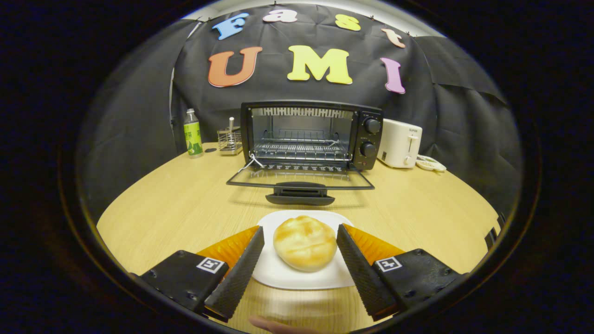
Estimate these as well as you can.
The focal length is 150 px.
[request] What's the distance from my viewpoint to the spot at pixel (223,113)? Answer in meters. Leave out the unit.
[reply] 0.631
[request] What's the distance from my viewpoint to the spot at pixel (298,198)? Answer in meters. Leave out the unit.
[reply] 0.223
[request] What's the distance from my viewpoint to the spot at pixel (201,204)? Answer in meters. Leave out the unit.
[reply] 0.223
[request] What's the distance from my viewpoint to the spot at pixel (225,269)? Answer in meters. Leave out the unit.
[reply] 0.062
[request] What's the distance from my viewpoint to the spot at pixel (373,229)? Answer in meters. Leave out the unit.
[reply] 0.184
